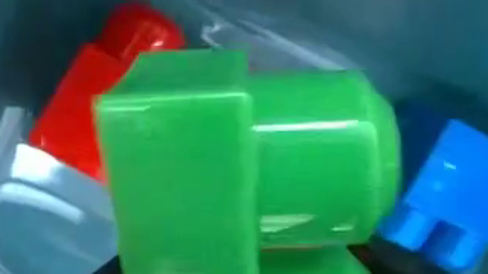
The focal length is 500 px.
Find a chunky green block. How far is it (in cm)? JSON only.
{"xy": [247, 258], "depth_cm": 7.2}
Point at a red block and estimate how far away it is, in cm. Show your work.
Location: (90, 81)
Endpoints: (64, 161), (153, 9)
Apparent size = sqrt((153 - 64)**2 + (161 - 9)**2) = 176 px
Real size ~ 5.8 cm
Depth = focal length * real size / apparent size = 500 * 5.8 / 176 = 16.5 cm
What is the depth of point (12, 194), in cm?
19.0
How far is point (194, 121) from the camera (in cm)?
6.4
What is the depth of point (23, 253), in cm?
19.9
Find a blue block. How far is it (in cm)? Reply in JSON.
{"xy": [465, 194], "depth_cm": 20.2}
